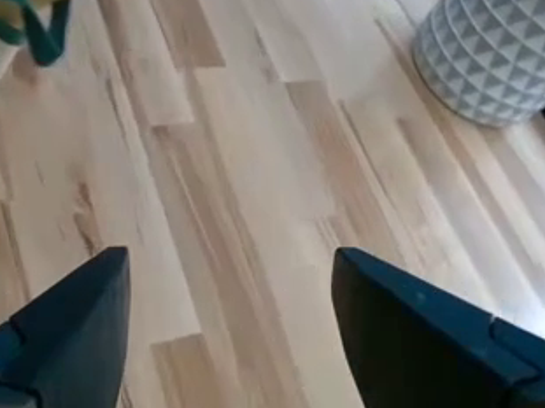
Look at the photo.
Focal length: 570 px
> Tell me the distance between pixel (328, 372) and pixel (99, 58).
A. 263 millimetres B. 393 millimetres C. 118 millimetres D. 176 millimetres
A. 263 millimetres
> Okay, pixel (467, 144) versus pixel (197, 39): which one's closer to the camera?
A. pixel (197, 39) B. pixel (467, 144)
A. pixel (197, 39)
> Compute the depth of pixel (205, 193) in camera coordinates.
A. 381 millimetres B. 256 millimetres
A. 381 millimetres
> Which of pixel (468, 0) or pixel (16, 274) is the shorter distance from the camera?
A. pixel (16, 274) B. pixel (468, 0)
A. pixel (16, 274)
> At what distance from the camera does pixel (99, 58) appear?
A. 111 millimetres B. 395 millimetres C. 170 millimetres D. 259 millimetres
B. 395 millimetres
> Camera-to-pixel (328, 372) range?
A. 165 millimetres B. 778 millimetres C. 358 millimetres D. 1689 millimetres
C. 358 millimetres
